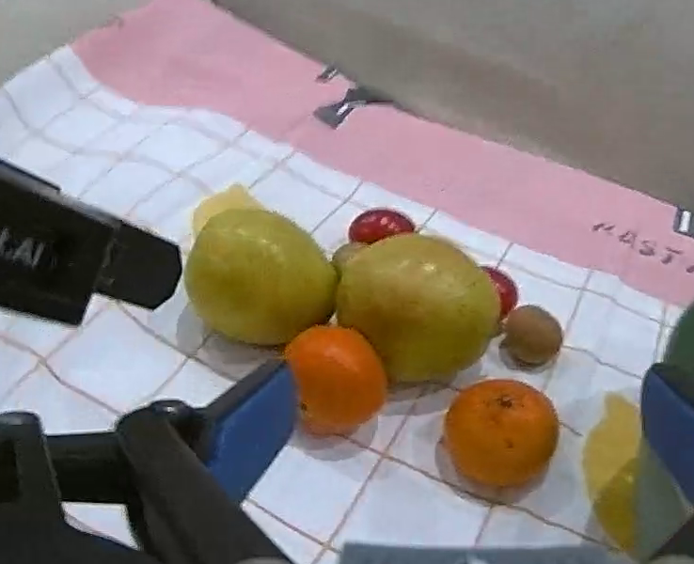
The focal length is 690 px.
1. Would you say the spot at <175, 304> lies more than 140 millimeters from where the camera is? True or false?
True.
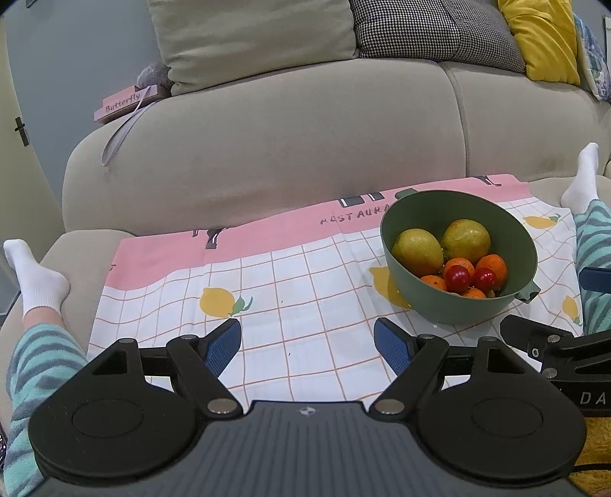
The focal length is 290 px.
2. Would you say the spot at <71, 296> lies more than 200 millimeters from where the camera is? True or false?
True.
